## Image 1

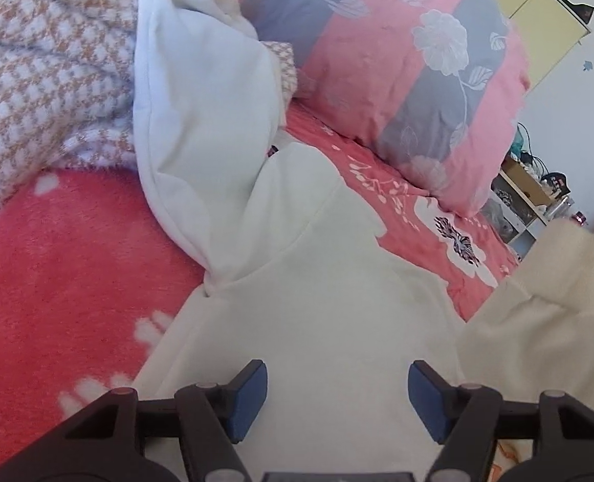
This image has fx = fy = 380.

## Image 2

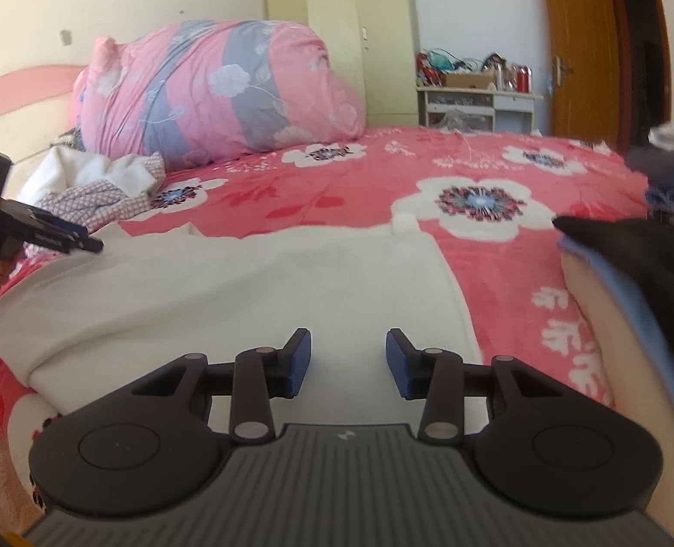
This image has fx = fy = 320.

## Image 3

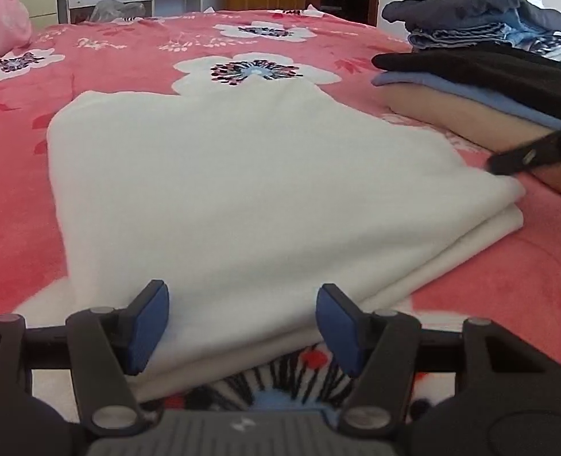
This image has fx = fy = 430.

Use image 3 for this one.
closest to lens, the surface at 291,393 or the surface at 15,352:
surface at 15,352
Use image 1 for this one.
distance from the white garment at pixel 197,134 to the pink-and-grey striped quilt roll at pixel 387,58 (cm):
40.2
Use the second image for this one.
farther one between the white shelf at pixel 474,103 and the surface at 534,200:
white shelf at pixel 474,103
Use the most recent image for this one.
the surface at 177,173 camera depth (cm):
20.7
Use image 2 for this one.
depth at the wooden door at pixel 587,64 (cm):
133.9
